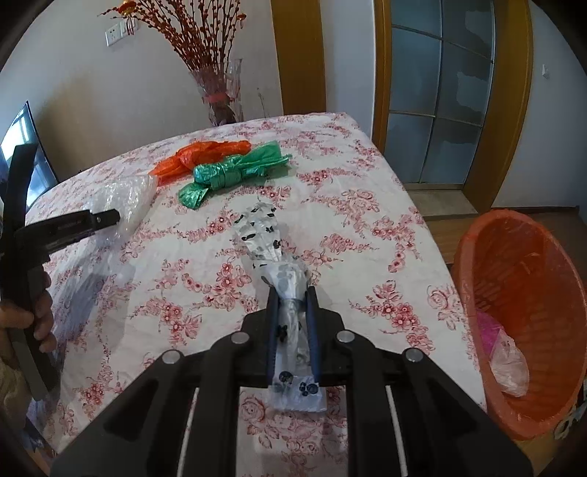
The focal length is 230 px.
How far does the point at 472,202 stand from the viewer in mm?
1269

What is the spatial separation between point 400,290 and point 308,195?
0.419 feet

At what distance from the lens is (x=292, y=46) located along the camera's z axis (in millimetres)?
556

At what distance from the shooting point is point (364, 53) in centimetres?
57.2

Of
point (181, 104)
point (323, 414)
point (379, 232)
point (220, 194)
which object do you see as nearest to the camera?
point (323, 414)

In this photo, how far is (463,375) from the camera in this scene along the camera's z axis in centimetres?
9.5

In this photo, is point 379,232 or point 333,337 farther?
point 379,232

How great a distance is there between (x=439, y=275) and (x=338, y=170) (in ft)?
0.535

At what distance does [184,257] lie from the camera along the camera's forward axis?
18.1 centimetres

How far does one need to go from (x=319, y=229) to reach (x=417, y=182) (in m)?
1.504

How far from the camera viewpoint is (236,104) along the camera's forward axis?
0.479m

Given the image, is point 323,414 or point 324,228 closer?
point 323,414

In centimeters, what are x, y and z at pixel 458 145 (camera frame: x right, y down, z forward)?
(113.0, -63.5, 111.6)

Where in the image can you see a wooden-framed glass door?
(440, 92)

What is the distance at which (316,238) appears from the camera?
0.606 ft

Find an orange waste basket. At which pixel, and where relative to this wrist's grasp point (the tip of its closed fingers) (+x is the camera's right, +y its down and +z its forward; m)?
[466, 264], offset (0.159, -0.013, 0.031)

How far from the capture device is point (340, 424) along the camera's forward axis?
3.60 inches

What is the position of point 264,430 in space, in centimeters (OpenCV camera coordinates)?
(-1.5, 10.7, 9.1)

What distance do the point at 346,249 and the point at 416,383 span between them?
5.06 inches
